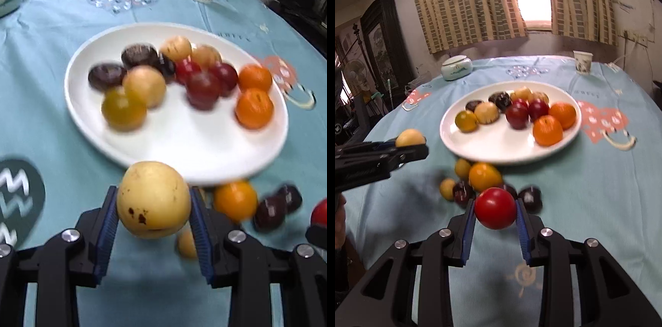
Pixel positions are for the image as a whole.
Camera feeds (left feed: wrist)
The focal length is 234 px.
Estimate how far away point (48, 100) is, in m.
0.243
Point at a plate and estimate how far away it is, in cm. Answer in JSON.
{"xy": [183, 153], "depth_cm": 22.0}
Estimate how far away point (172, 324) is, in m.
0.127
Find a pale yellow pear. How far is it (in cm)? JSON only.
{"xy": [153, 199], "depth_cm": 9.4}
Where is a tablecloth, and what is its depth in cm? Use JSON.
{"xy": [8, 89], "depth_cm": 24.8}
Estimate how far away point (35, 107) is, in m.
0.235
